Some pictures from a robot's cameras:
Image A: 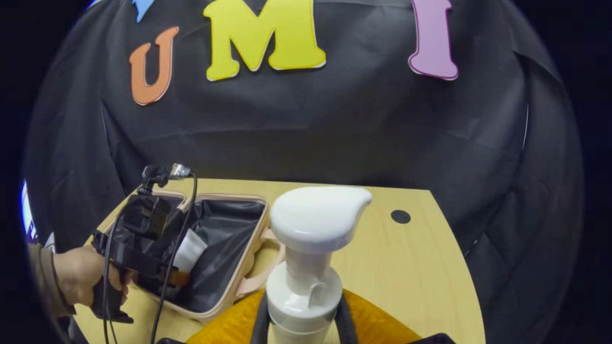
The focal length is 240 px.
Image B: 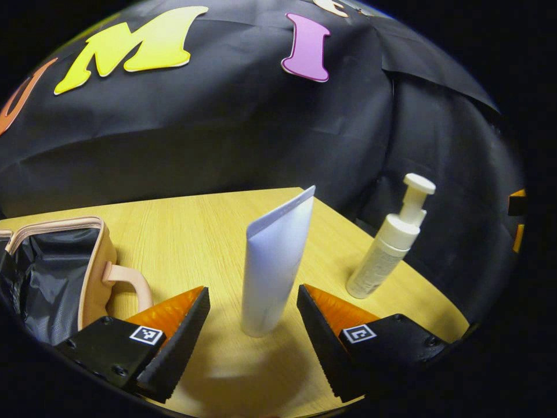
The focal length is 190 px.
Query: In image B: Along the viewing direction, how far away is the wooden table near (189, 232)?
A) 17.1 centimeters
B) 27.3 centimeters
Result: B
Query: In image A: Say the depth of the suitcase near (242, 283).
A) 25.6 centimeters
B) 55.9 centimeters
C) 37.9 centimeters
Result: C
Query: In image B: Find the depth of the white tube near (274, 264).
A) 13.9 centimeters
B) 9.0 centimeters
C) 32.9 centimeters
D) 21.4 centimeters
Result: B
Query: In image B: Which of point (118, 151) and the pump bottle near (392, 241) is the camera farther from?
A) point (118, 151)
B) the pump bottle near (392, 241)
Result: A
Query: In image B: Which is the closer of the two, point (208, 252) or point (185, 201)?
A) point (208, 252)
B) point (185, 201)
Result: A
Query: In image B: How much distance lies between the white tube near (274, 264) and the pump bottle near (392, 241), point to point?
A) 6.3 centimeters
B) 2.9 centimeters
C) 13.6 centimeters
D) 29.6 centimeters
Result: C
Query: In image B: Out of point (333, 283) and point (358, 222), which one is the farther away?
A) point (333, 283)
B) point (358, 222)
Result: B
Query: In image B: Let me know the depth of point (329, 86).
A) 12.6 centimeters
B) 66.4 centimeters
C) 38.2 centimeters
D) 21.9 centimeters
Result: C
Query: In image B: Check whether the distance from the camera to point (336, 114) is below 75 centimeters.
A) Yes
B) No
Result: A
